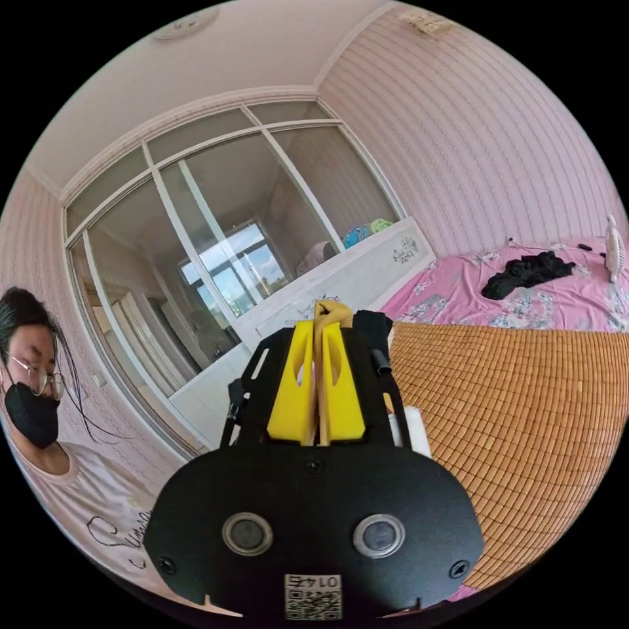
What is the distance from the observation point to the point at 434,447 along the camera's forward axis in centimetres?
37.4

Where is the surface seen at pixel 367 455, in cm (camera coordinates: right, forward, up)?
(1.6, 4.5, -4.1)

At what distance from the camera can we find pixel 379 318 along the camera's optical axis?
0.878m

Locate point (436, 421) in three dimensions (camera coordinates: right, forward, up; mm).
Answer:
(373, 439, -310)

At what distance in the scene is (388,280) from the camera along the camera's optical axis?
1340 millimetres

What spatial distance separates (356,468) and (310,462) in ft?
0.045

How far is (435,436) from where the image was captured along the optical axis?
0.401 m

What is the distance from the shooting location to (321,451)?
48 mm

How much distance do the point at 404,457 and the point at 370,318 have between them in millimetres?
888

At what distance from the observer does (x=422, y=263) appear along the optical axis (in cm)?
145.4

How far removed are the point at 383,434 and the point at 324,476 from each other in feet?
0.087

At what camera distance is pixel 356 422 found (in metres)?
0.060

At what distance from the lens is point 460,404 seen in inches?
16.83

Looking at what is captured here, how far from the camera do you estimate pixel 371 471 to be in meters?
0.041

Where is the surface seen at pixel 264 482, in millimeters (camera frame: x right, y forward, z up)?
(-14, 39, -46)
